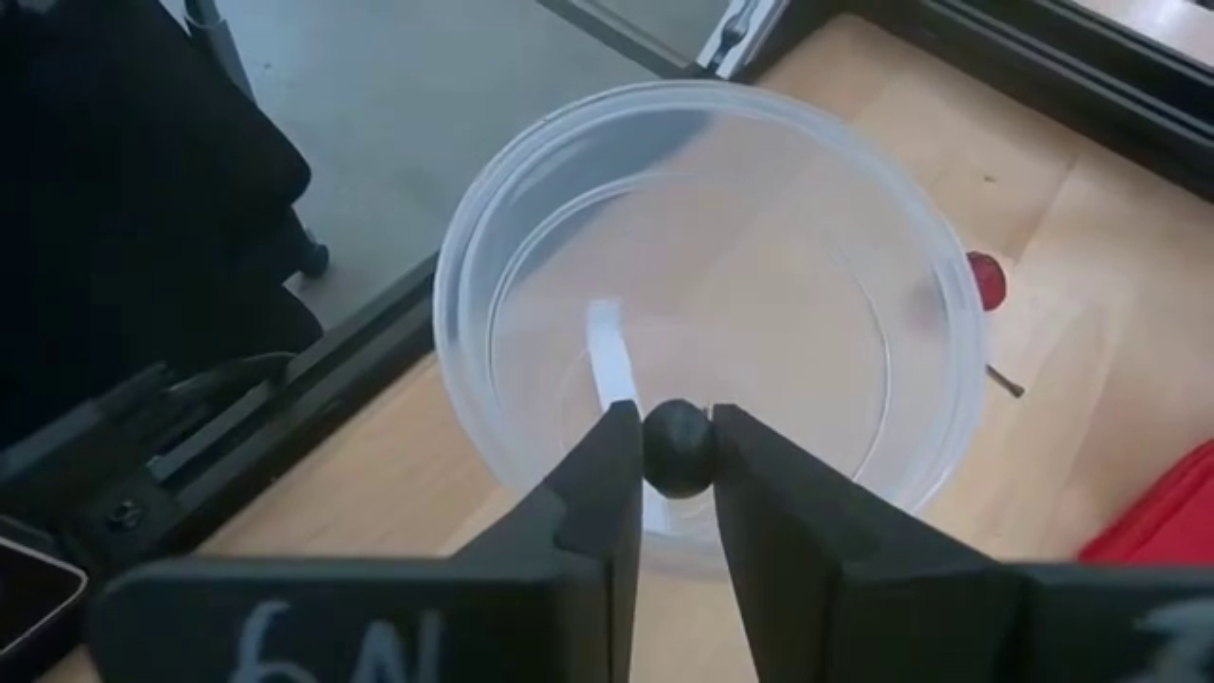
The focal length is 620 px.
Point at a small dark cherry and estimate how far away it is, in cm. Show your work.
Position in the image: (678, 441)
Opposite edges: (680, 399), (680, 498)
Apparent span = 498 - 399 = 99 px
Actual span ~ 1.6 cm
Depth = focal length * actual span / apparent span = 620 * 1.6 / 99 = 10.0 cm
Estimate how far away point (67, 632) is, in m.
0.036
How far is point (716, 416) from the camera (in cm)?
10.0
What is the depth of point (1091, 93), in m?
0.310
